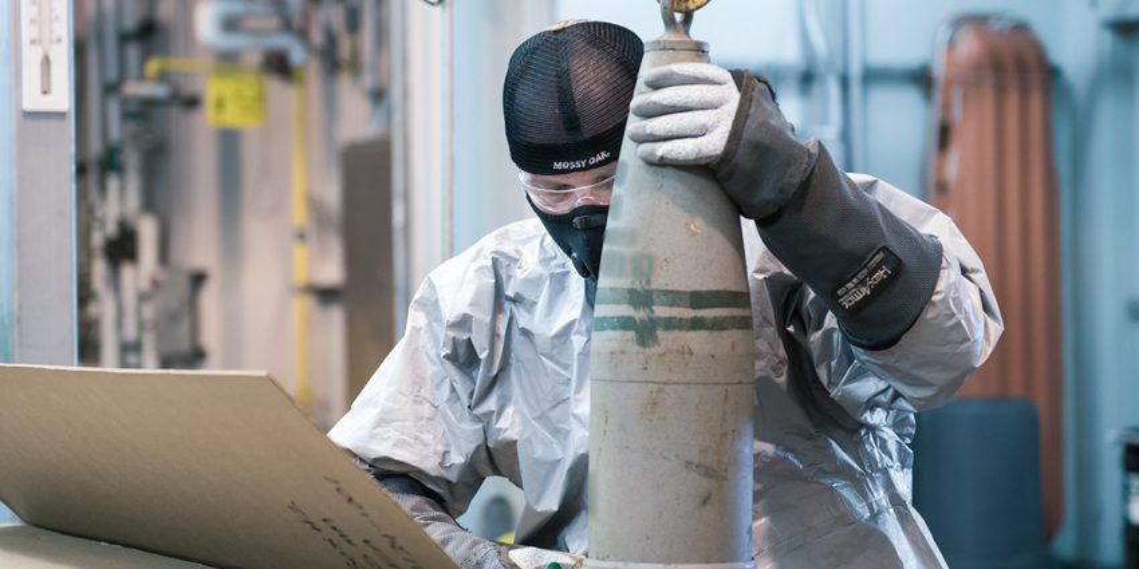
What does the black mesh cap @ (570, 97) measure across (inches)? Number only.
7.1

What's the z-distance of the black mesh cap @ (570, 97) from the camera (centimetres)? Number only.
227.7

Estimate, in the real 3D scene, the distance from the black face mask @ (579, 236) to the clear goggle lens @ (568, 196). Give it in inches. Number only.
1.8

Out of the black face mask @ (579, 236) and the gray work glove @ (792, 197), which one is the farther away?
black face mask

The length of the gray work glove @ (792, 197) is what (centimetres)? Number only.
33.4

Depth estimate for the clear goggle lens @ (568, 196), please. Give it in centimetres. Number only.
228.7

